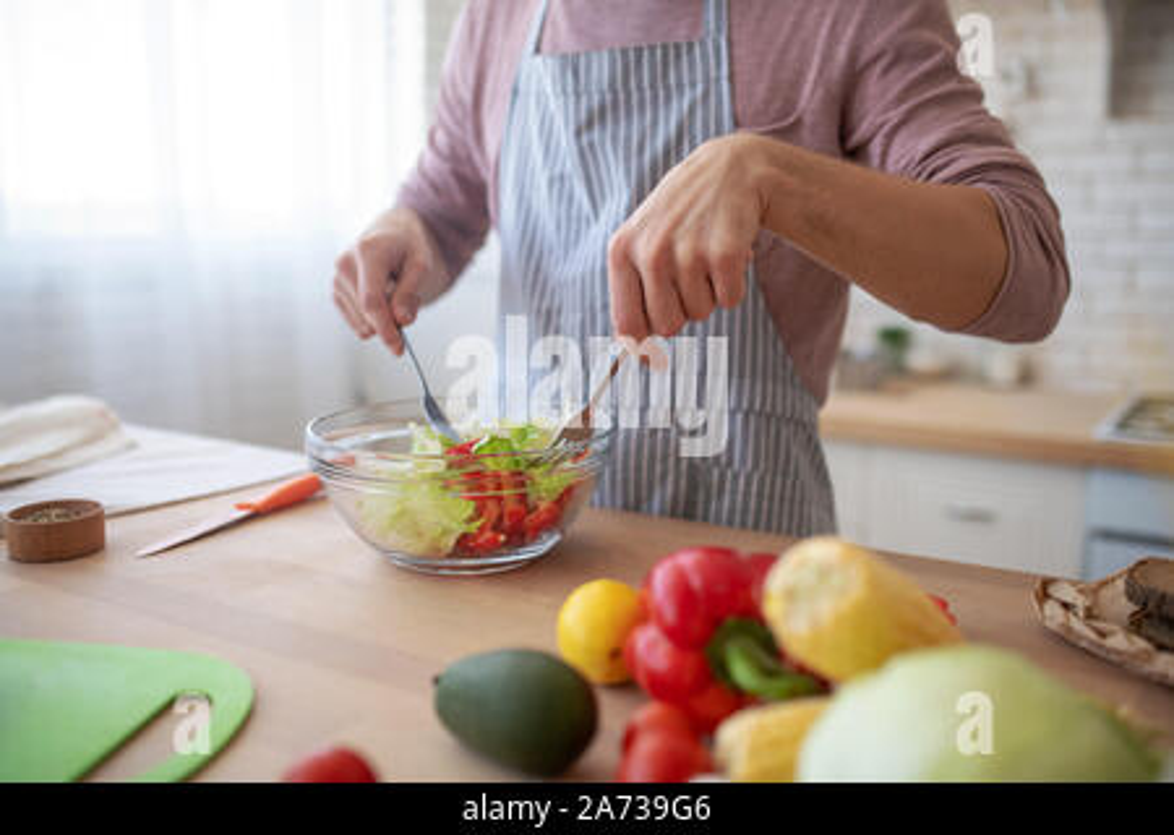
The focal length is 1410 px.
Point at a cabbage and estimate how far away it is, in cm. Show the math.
Position in the image: (953, 724)
Endpoints: (817, 721), (1159, 760)
Span in the image = sqrt((1159 - 817)^2 + (760 - 721)^2) = 344 px
Actual span: about 15.4 cm
Distance = focal length * actual span / span in the image = 1410 * 15.4 / 344 = 63.1 cm
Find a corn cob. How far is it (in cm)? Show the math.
Position in the image: (849, 609)
Endpoints: (765, 588), (961, 637)
Span in the image = sqrt((961 - 765)^2 + (637 - 588)^2) = 202 px
Actual span: about 9.9 cm
Distance = focal length * actual span / span in the image = 1410 * 9.9 / 202 = 69.1 cm
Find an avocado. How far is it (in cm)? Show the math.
Position in the image: (517, 708)
Endpoints: (436, 684), (593, 731)
Span in the image = sqrt((593 - 436)^2 + (731 - 684)^2) = 164 px
Actual span: about 9.1 cm
Distance = focal length * actual span / span in the image = 1410 * 9.1 / 164 = 78.2 cm
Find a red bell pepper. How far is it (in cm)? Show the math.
Position in the image: (708, 637)
Endpoints: (682, 551), (734, 711)
Span in the image = sqrt((734 - 682)^2 + (711 - 551)^2) = 168 px
Actual span: about 9.3 cm
Distance = focal length * actual span / span in the image = 1410 * 9.3 / 168 = 78.1 cm
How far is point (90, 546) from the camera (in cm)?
120.1
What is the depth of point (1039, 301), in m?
1.191
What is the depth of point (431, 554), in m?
1.122
